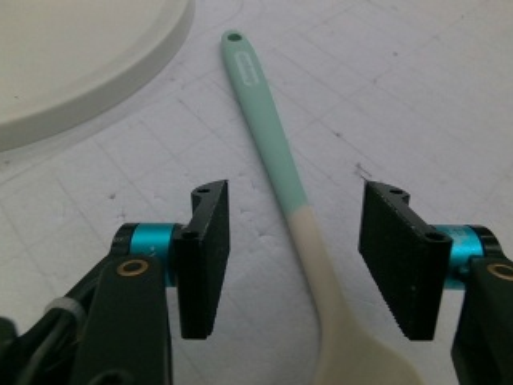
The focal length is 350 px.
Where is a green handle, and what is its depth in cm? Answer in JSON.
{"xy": [242, 66], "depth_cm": 16.2}
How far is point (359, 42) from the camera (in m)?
0.19
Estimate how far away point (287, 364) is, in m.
0.10
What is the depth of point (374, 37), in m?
0.19
